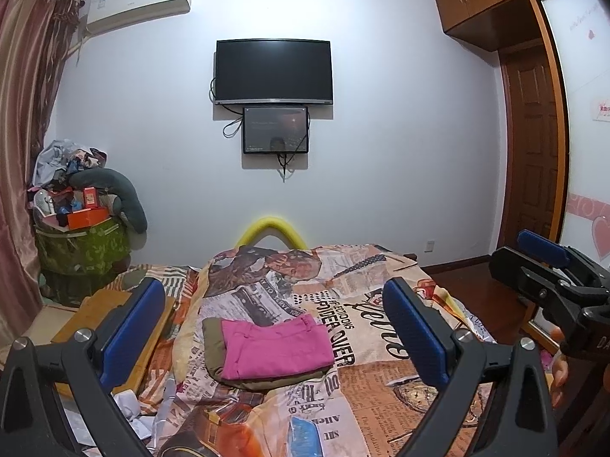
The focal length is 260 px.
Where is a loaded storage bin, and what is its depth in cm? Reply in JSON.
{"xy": [80, 247], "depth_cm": 119.6}
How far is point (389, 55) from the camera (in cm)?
152.6
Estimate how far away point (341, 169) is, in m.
1.67
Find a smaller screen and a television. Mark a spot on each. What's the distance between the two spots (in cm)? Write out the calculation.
Smaller screen: at (276, 129), depth: about 153.2 cm
Television: at (273, 71), depth: about 146.9 cm
Difference across the image: about 36.8 cm
Depth difference = 153.2 - 146.9 = 6.3 cm
Straight-line distance = sqrt(difference across the image^2 + depth difference^2) = sqrt(36.8^2 + 6.3^2) = 37.3 cm
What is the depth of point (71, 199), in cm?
130.6
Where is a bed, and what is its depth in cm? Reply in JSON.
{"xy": [378, 394], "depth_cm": 35.9}
